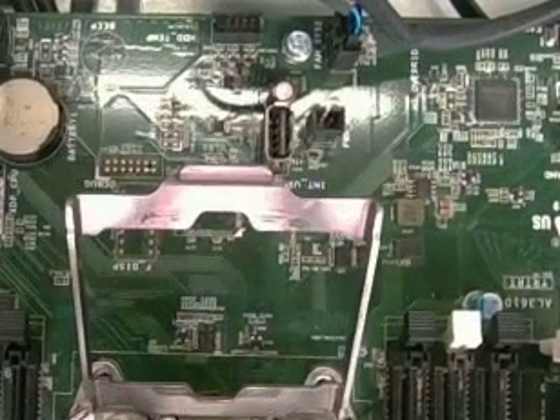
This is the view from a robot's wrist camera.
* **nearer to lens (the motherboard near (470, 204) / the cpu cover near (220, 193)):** The cpu cover
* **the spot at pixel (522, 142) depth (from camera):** 8 inches
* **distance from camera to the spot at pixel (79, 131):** 7 inches
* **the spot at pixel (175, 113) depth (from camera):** 7 inches
